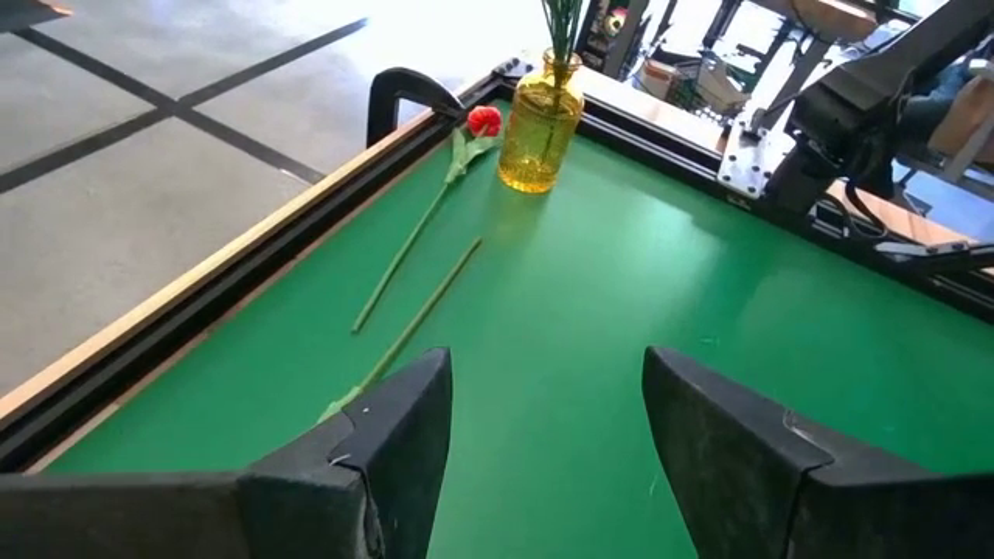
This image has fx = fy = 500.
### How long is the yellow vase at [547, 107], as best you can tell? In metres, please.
0.120 metres

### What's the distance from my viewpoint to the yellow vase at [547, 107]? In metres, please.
0.453 metres

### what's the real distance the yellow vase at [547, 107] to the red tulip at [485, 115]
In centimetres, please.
9.5 centimetres

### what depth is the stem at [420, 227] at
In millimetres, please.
429 millimetres

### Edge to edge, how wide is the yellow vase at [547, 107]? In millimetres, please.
61 millimetres

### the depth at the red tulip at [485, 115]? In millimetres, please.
525 millimetres

